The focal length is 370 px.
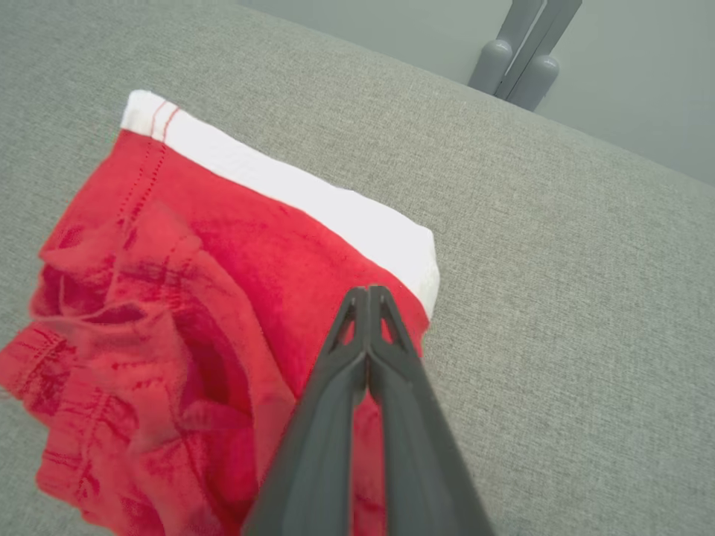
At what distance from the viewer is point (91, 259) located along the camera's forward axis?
12.5 cm

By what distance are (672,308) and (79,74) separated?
0.392 meters

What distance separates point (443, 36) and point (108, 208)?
0.525m

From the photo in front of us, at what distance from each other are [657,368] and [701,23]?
433 mm

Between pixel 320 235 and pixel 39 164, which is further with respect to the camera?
pixel 39 164

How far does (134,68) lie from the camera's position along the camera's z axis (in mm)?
232

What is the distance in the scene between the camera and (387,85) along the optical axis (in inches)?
10.39

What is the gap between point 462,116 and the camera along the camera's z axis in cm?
26.2

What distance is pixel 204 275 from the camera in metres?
0.117

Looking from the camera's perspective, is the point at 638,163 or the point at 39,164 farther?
the point at 638,163

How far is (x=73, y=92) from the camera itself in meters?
0.218

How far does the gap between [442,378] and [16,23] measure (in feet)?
1.193

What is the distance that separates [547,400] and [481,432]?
0.126 ft

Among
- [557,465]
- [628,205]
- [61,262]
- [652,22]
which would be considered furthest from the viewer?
[652,22]

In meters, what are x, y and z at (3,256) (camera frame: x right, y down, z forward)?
(-0.178, -0.006, 0.176)

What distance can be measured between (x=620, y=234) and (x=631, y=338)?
0.225ft

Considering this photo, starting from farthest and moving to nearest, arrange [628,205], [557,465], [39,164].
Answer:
[628,205] → [39,164] → [557,465]

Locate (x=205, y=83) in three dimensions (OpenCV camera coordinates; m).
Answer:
(-0.098, -0.119, 0.234)

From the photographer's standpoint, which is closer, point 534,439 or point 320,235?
point 320,235

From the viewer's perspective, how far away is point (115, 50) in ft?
0.780

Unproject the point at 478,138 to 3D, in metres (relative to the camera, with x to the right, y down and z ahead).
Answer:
(0.083, -0.089, 0.252)

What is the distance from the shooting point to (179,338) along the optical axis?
4.57 inches

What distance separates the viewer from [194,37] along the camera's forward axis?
0.256 metres
